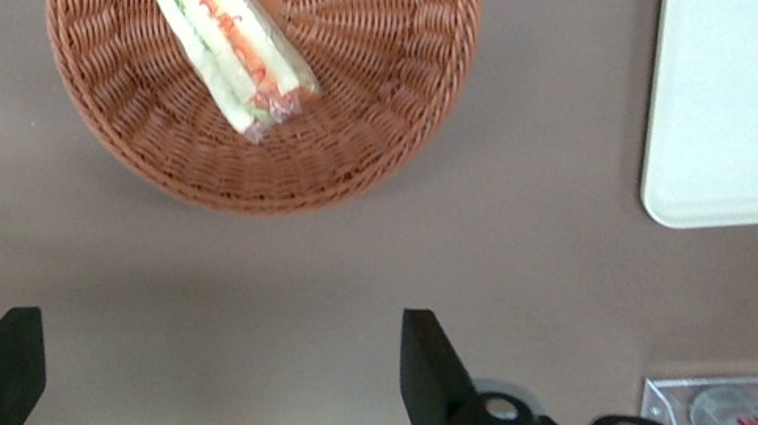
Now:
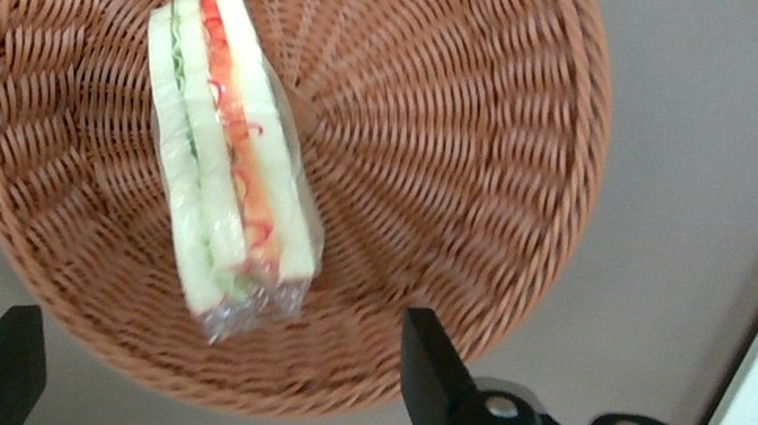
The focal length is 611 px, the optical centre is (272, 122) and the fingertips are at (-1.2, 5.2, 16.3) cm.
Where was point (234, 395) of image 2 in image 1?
[304, 198]
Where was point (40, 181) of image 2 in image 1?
[128, 115]
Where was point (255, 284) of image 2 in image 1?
[268, 103]
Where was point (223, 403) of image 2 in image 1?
[299, 206]
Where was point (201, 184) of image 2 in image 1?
[217, 63]
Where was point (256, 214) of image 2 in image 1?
[255, 65]
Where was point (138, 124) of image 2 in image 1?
[173, 55]
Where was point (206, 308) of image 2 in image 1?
[246, 127]
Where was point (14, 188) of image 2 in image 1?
[115, 124]
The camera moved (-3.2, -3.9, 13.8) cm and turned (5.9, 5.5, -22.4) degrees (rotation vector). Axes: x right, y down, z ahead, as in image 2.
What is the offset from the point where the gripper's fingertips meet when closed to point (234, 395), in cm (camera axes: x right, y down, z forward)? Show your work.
Match in image 1: (304, 198)
Lens distortion: small
With the camera's turn undone = (304, 198) rotated by (-5.9, -5.5, 22.4) degrees = (202, 257)
Disparity in y = 257 − 395 = -138 px
Pixels from centre = 257 − 122 = 135 px
Depth = (focal length × move down − pixels from centre × move ahead) ÷ disparity = (611 × (-3.9) − 135 × 13.8) ÷ (-138) = (-2382.9 − 1863) ÷ (-138) = -4245.9 ÷ (-138) = 30.8 cm
Right of the camera = (x − centre x) × depth ÷ focal length = (234 − 272) × 30.8 ÷ 611 = -1.9 cm
Down from the camera = (y − centre y) × depth ÷ focal length = (395 − 122) × 30.8 ÷ 611 = 13.8 cm
Offset = (right, down, depth) − fingertips = (-1.9, 13.8, 30.8) − (-1.2, 5.2, 16.3) = (-0.7, 8.6, 14.5) cm
Would closing now pinch that exact spot? no
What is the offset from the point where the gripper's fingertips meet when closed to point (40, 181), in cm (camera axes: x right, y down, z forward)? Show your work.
Match in image 1: (128, 115)
Lens distortion: small
With the camera's turn undone = (128, 115) rotated by (-5.9, -5.5, 22.4) degrees = (68, 110)
Disparity in y = 110 − 181 = -71 px
Pixels from centre = 110 − 122 = -12 px
Depth = (focal length × move down − pixels from centre × move ahead) ÷ disparity = (611 × (-3.9) − (-12) × 13.8) ÷ (-71) = (-2382.9 − (-165.6)) ÷ (-71) = -2217.3 ÷ (-71) = 31.2 cm
Right of the camera = (x − centre x) × depth ÷ focal length = (40 − 272) × 31.2 ÷ 611 = -11.8 cm
Down from the camera = (y − centre y) × depth ÷ focal length = (181 − 122) × 31.2 ÷ 611 = 3.0 cm
Offset = (right, down, depth) − fingertips = (-11.8, 3.0, 31.2) − (-1.2, 5.2, 16.3) = (-10.6, -2.2, 14.9) cm
Would closing now pinch that exact spot? no
